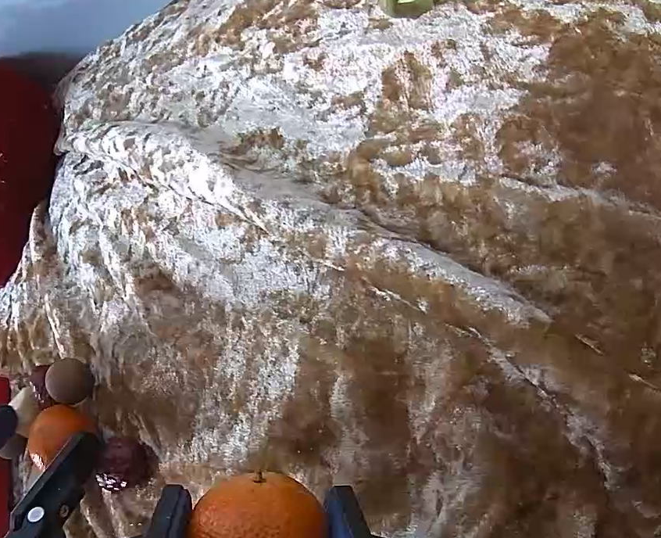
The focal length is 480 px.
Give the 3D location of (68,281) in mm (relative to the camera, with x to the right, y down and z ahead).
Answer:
(-127, 2, 211)

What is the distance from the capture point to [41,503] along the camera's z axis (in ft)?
0.451

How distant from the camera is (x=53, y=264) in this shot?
218 millimetres

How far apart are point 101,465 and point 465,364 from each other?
0.145 metres

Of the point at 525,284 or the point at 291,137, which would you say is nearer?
the point at 525,284

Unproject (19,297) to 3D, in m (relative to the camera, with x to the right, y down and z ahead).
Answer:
(-0.180, 0.009, 0.240)

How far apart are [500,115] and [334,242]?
2.42 inches

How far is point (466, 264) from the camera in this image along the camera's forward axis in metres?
0.123

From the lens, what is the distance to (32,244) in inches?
8.87

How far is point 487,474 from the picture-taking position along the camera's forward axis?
0.339ft

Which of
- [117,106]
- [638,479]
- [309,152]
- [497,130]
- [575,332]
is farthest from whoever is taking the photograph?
[117,106]

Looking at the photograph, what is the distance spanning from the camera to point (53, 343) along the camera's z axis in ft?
0.692

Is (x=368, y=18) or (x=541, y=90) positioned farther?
(x=368, y=18)

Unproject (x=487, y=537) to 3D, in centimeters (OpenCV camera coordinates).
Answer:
(3.8, 5.8, 9.4)

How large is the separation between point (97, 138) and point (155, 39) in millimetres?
68

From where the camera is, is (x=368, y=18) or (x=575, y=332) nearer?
(x=575, y=332)

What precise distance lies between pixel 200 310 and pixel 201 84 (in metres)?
0.106

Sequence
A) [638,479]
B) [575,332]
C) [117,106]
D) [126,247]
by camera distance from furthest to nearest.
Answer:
[117,106]
[126,247]
[575,332]
[638,479]

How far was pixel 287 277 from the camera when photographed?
15.3cm

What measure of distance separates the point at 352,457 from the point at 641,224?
0.332 feet

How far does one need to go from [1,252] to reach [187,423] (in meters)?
0.183

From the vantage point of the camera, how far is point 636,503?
0.084m

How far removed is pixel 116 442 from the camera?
0.552ft
